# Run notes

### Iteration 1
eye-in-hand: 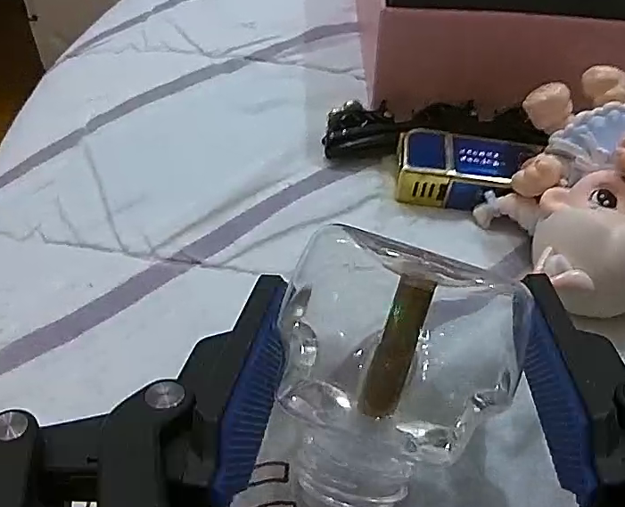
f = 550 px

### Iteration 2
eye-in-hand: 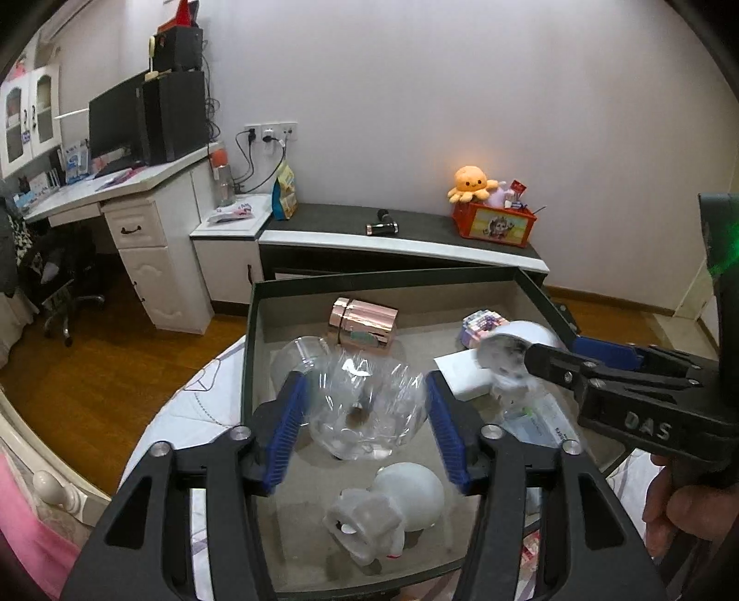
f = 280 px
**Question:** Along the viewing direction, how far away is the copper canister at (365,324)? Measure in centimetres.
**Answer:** 22.6cm

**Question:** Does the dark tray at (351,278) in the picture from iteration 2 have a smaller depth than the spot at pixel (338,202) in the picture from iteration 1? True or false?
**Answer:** False

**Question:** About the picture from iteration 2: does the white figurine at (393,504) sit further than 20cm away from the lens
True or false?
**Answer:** False

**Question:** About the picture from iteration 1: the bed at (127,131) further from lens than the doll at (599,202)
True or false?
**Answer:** True

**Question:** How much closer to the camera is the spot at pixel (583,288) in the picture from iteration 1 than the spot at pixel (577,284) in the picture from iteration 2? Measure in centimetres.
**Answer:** 134.0cm

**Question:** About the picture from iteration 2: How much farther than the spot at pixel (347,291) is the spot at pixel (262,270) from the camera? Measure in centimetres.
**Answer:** 81.2cm

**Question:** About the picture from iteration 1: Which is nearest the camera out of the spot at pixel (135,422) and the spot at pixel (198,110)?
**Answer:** The spot at pixel (135,422)

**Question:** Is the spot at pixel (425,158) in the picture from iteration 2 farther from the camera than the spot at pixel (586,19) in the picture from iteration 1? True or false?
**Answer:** True

